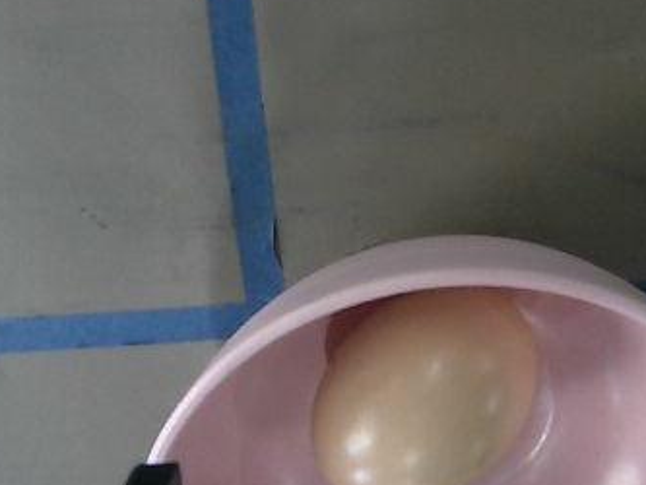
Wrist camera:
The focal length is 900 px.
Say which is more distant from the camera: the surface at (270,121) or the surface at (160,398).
For the surface at (270,121) versus the surface at (160,398), the deeper object is the surface at (160,398).
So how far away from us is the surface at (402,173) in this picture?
The distance between the lens and the surface at (402,173) is 21.0 centimeters.
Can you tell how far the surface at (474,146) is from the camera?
The surface at (474,146) is at a depth of 20.6 centimeters.
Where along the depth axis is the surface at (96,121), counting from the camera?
The estimated depth of the surface at (96,121) from the camera is 21.0 centimeters.
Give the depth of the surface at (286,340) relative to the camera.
Along the camera's viewing axis, the surface at (286,340) is 21.1 centimeters out.
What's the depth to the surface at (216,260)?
The depth at the surface at (216,260) is 22.2 centimeters.
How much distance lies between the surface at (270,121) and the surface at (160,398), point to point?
From the surface at (270,121) to the surface at (160,398) it is 8.1 centimeters.
